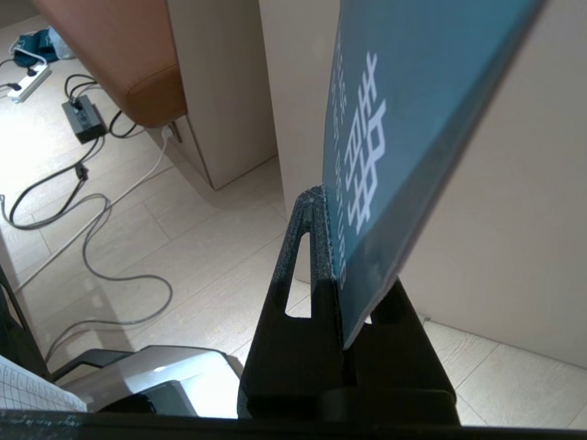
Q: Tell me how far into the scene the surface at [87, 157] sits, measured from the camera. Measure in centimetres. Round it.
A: Roughly 138 centimetres.
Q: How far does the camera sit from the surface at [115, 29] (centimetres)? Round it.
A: Roughly 104 centimetres.
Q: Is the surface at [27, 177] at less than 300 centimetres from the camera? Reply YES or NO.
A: YES.
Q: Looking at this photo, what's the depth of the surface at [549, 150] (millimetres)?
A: Roughly 464 millimetres.
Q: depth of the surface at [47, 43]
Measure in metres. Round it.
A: Roughly 1.76 metres.
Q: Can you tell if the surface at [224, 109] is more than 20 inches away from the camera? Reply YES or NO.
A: YES.
